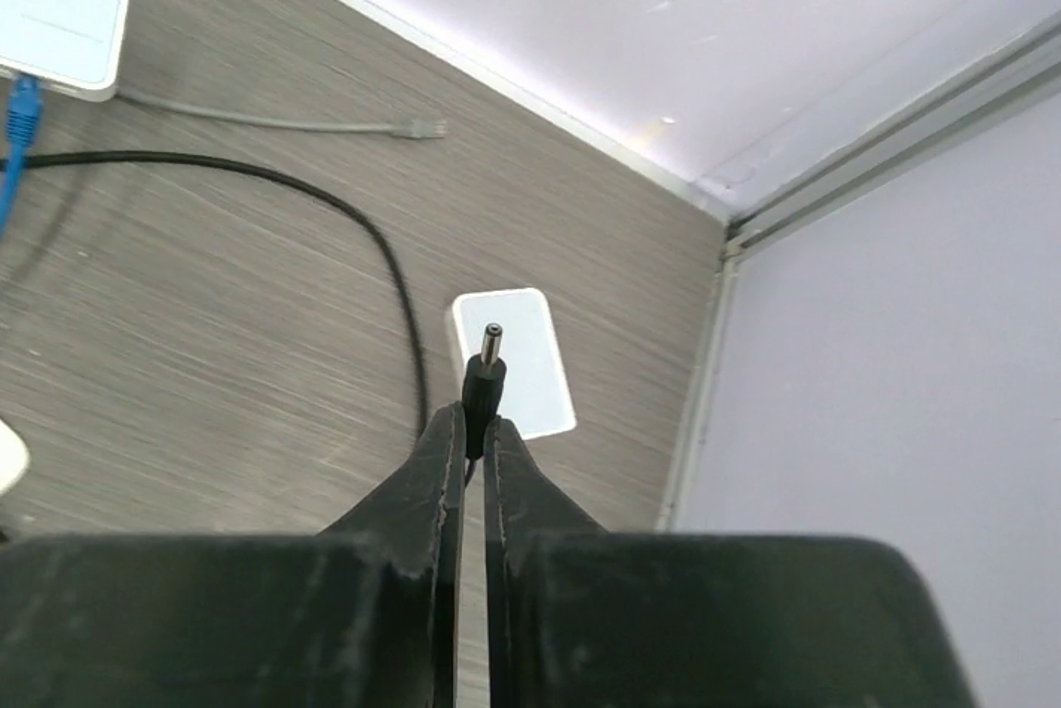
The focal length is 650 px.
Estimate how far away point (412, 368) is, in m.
0.44
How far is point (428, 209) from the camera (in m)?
0.48
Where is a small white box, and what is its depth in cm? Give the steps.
Location: (535, 406)
Endpoints: (491, 292), (527, 438)
Size in pixels = √((527 - 491)² + (438 - 292)²) = 150 px
Physical size ≈ 10.4 cm
Depth = focal length × physical size / size in pixels = 650 × 10.4 / 150 = 45.1 cm
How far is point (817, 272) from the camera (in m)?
0.51
